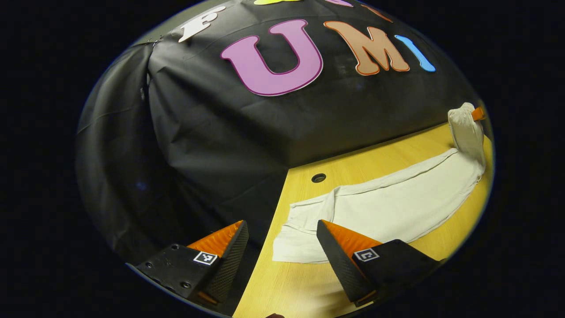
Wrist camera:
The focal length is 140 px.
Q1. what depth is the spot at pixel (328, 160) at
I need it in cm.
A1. 56.2 cm

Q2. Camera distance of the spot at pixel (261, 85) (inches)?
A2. 15.0 in

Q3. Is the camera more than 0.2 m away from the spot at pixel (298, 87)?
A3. Yes

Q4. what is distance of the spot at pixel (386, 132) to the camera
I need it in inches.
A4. 17.4 in

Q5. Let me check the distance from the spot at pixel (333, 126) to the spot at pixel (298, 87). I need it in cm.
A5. 19.7 cm

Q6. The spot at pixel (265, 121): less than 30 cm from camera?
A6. No

